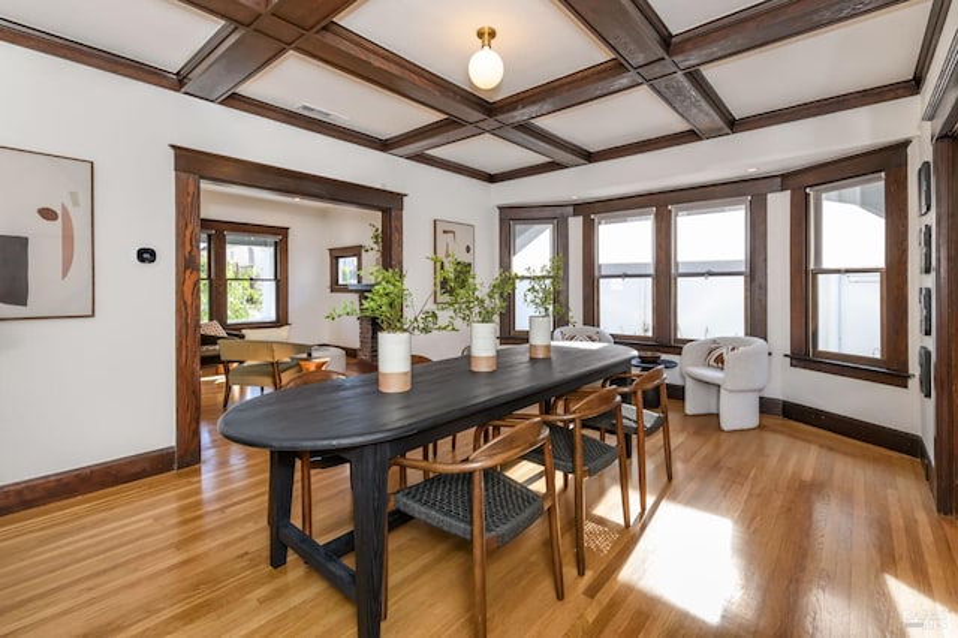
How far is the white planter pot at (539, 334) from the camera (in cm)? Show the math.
Edges: (540, 314), (540, 359)
Physical size ≈ 28.0 cm
Apparent size = 359 - 314 = 45 px
Focal length ≈ 480 px
Distance = focal length × physical size / apparent size = 480 × 28.0 / 45 = 298.7 cm
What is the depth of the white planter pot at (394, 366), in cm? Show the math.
Edges: (393, 332), (393, 393)
Physical size ≈ 26.3 cm
Apparent size = 393 - 332 = 61 px
Distance = focal length × physical size / apparent size = 480 × 26.3 / 61 = 207.0 cm
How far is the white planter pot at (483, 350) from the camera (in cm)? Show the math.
Edges: (483, 322), (483, 372)
Physical size ≈ 27.1 cm
Apparent size = 372 - 322 = 50 px
Distance = focal length × physical size / apparent size = 480 × 27.1 / 50 = 260.2 cm
